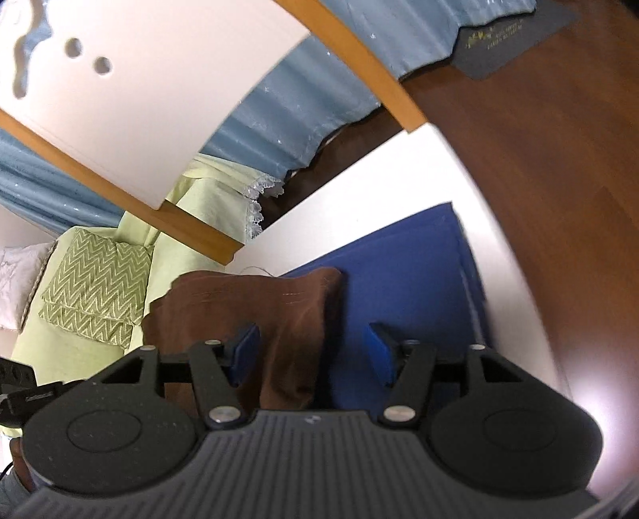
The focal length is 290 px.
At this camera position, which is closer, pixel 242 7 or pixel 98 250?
pixel 242 7

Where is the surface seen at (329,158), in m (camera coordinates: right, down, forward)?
(0.080, -0.399, 1.182)

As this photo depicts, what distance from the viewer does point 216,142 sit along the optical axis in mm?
1107

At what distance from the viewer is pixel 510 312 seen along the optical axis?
16.0 cm

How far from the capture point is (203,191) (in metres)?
0.919

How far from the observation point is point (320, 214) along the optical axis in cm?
36.1

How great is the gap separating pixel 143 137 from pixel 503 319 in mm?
412

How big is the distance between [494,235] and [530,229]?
483 mm

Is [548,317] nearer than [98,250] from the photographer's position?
Yes

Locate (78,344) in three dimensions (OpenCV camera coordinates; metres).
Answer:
(-0.856, 0.330, 0.814)

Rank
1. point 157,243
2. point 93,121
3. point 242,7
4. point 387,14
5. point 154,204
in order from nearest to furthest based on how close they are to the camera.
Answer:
point 242,7
point 93,121
point 154,204
point 387,14
point 157,243

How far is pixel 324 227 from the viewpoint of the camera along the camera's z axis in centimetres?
34.7

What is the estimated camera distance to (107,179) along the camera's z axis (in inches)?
13.85

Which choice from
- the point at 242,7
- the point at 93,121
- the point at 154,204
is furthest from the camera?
the point at 154,204

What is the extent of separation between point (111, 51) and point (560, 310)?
81.3 centimetres

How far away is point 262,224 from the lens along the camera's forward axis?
1.058m

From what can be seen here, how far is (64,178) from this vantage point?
102.4 cm

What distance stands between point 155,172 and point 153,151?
1.37 inches

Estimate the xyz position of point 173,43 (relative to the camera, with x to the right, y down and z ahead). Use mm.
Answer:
(-137, -213, 219)

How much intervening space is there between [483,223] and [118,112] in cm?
40.2

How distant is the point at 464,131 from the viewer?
2.400 feet

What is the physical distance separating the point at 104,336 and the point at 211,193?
2.154 feet

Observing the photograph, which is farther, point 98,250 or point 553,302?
point 98,250
